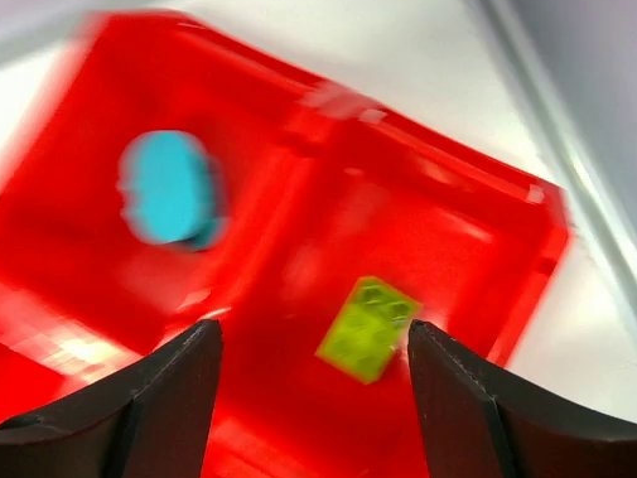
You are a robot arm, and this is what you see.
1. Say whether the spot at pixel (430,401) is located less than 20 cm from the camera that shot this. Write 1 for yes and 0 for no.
1
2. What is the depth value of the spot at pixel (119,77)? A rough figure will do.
Approx. 26 cm
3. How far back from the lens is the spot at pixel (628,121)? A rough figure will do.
Approx. 28 cm
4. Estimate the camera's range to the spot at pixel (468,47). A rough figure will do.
Approx. 31 cm
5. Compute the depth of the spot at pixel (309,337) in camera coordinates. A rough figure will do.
Approx. 28 cm
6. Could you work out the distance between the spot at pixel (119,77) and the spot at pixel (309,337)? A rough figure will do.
Approx. 17 cm
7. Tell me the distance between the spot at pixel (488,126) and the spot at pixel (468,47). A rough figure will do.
Approx. 5 cm
